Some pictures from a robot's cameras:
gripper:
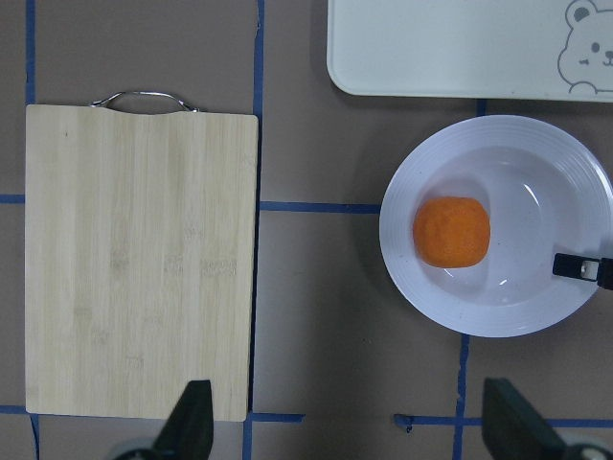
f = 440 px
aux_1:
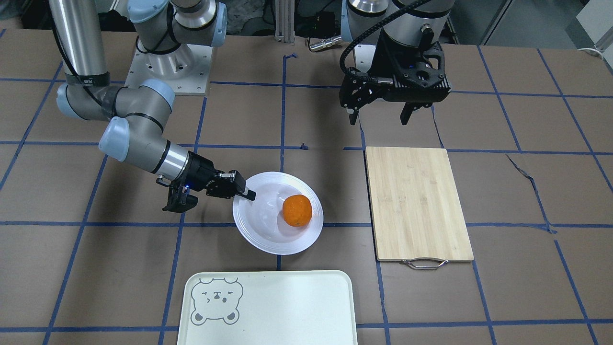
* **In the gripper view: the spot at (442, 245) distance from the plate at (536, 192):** 0.13 m
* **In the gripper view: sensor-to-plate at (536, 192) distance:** 0.48 m
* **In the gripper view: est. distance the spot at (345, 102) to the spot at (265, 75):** 0.09 m
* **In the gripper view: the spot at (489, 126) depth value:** 0.45 m
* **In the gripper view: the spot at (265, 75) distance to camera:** 0.47 m
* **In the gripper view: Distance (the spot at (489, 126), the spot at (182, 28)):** 0.33 m
